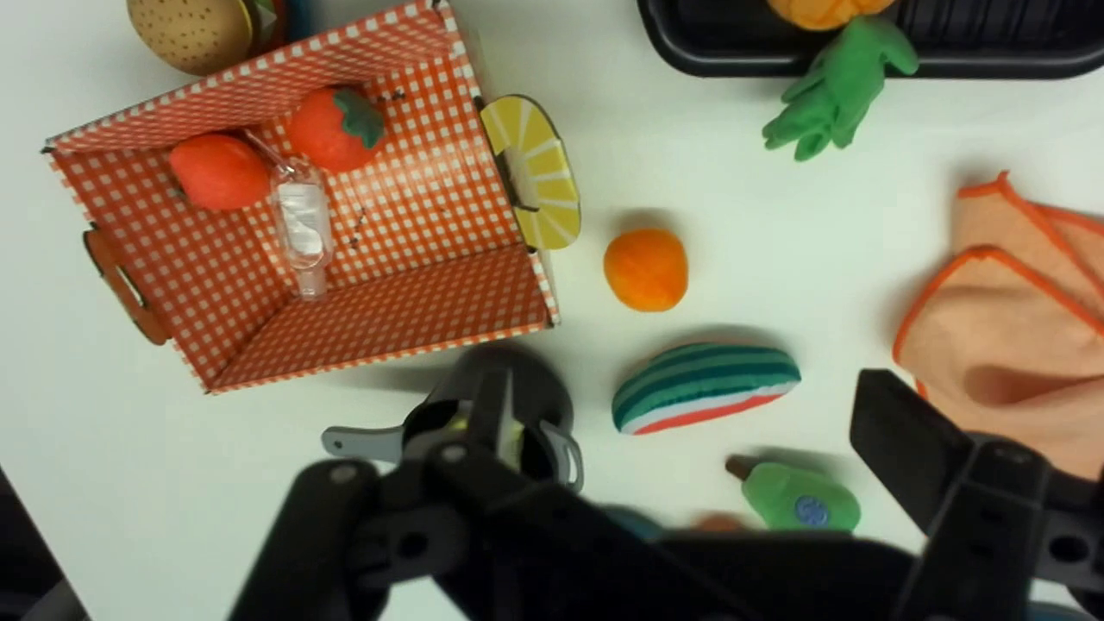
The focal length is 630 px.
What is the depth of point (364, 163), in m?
0.405
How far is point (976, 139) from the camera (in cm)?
36.5
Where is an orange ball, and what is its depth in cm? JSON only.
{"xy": [646, 269], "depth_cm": 39.1}
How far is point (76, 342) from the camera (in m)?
0.585
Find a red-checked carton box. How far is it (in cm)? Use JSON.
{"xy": [423, 315], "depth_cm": 40.1}
